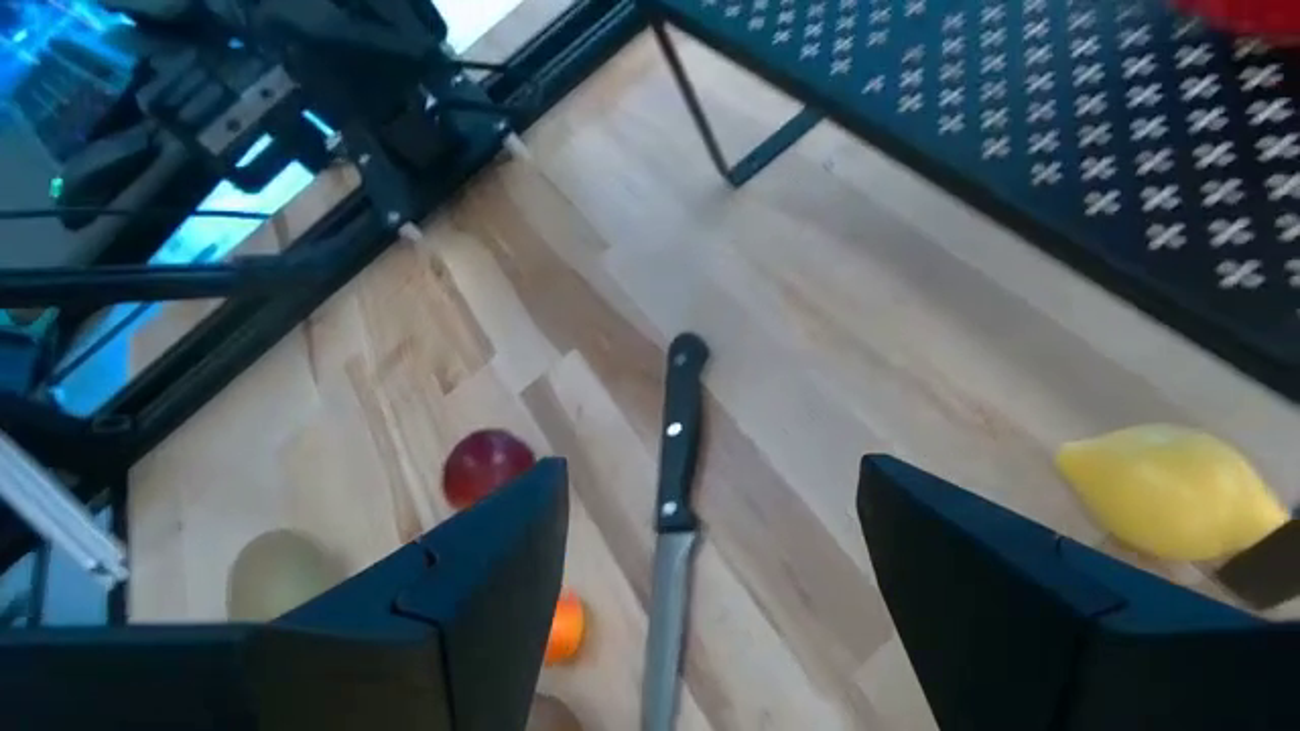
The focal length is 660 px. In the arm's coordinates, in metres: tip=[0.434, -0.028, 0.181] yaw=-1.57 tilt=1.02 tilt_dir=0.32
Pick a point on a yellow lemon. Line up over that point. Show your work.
Yellow lemon: pixel (1175, 494)
Where the gripper would land: (920, 661)
Gap right in the picture ~ 0.093 m
Gap up in the picture ~ 0.039 m
Picture right, in the arm's axes = (cos(yaw), sin(yaw)) = (cos(-1.57), sin(-1.57)) = (0.001, -1.000)
Picture up, in the arm's axes = (-sin(yaw), cos(yaw)) = (1.000, 0.001)
Move = gap right * picture right + gap up * picture up = 0.093 * (0.001, -1.000) + 0.039 * (1.000, 0.001) = (0.039, -0.093) m
New position = tip + move = (0.434, -0.028) + (0.039, -0.093) = (0.473, -0.121) m
Distance to move = sqrt(0.039**2 + (-0.093)**2) = 0.101 m
Lined up before the move (within 0.02 m)? 0.101 >= 0.02, so no
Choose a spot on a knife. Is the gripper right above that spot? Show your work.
Knife: pixel (687, 352)
Where the gripper would land: (920, 661)
Gap right in the picture ~ -0.082 m
Gap up in the picture ~ 0.153 m
Picture right, in the arm's axes = (cos(yaw), sin(yaw)) = (cos(-1.57), sin(-1.57)) = (0.001, -1.000)
Picture up, in the arm's axes = (-sin(yaw), cos(yaw)) = (1.000, 0.001)
Move = gap right * picture right + gap up * picture up = -0.082 * (0.001, -1.000) + 0.153 * (1.000, 0.001) = (0.153, 0.082) m
New position = tip + move = (0.434, -0.028) + (0.153, 0.082) = (0.587, 0.054) m
Distance to move = sqrt(0.153**2 + 0.082**2) = 0.174 m
Lined up (within 0.02 m)? 0.174 >= 0.02, so no
